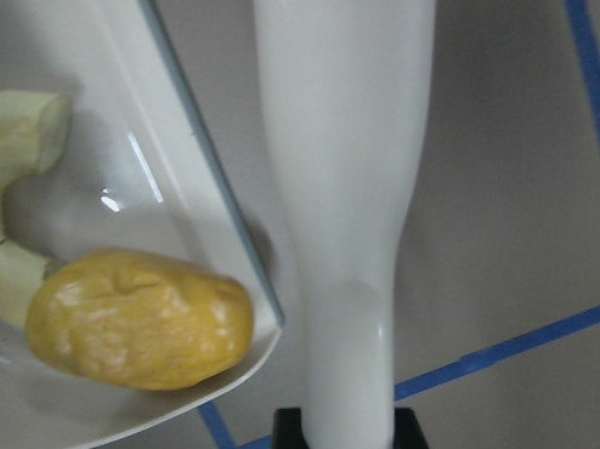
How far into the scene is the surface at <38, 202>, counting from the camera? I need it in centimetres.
I'd estimate 27.6 cm.

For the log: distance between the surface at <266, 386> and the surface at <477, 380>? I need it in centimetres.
11.7 cm or so.

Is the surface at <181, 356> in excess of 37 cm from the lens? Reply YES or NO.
NO

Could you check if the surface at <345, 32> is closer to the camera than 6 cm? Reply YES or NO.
NO

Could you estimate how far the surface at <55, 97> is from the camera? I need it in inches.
Somewhere near 9.9 in.

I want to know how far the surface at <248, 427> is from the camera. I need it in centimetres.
That's 31.2 cm.

